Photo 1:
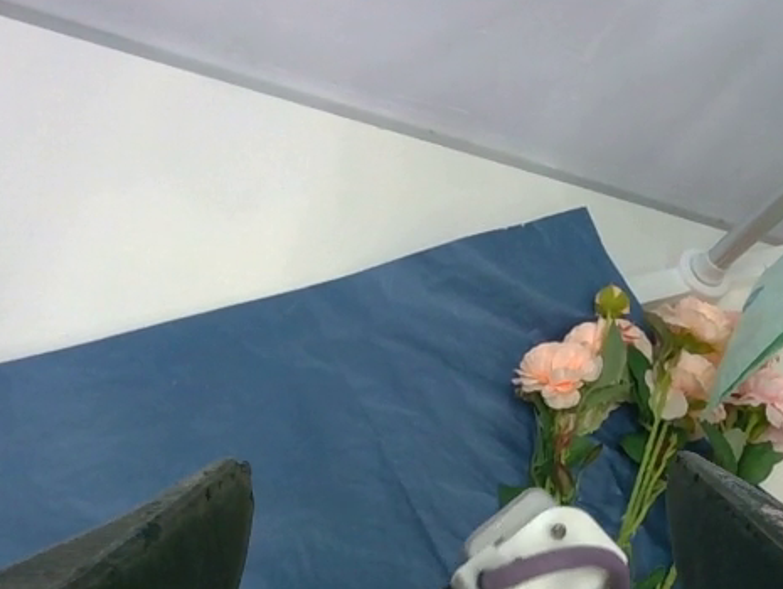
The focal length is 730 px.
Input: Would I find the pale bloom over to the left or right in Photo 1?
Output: right
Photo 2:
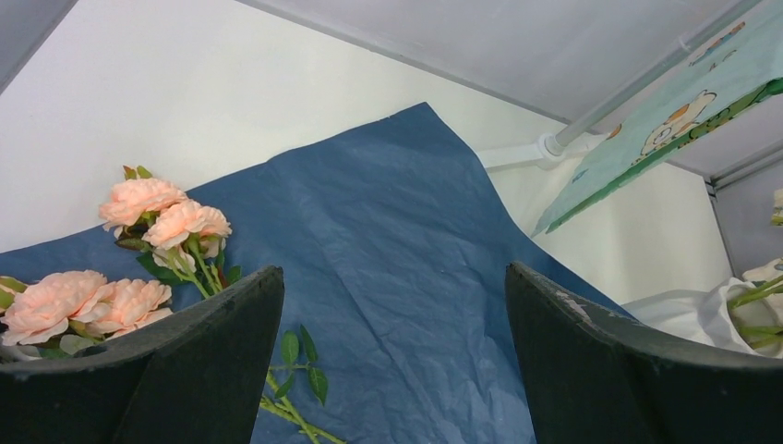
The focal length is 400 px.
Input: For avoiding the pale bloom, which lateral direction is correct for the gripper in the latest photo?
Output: right
